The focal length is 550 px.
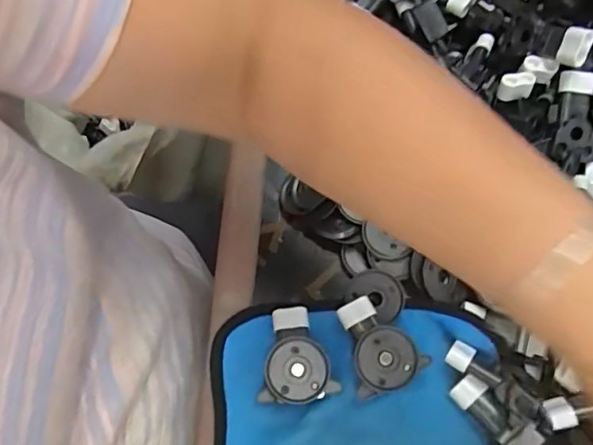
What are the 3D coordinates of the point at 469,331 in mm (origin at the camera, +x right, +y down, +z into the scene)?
(122, 77, 392)

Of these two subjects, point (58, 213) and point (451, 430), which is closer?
point (58, 213)

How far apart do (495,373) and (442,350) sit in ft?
0.125

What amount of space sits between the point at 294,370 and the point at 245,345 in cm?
4.1

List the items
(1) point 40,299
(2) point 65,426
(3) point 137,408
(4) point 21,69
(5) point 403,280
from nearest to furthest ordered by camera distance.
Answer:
(4) point 21,69, (1) point 40,299, (2) point 65,426, (3) point 137,408, (5) point 403,280

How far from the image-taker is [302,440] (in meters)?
0.377

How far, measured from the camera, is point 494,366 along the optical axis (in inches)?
15.10

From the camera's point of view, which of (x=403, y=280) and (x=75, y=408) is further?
(x=403, y=280)

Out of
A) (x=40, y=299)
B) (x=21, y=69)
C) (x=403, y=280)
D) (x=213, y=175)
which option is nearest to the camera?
(x=21, y=69)

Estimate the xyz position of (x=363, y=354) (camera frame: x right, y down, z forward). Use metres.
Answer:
(0.045, 0.089, 0.377)

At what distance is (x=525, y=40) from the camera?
16.36 inches

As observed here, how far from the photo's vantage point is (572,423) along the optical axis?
1.163 feet

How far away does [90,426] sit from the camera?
1.029ft

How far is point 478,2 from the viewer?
446 millimetres

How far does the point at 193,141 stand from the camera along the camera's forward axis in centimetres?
67.7

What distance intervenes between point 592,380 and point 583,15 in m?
0.329

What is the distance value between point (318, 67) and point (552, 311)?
0.129m

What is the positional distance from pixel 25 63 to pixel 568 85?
1.201 feet

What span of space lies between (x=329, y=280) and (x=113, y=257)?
0.519ft

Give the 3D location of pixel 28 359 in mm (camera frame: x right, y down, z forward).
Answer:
(-123, 63, 254)

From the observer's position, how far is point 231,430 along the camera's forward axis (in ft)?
1.235

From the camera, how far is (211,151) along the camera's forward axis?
30.49 inches
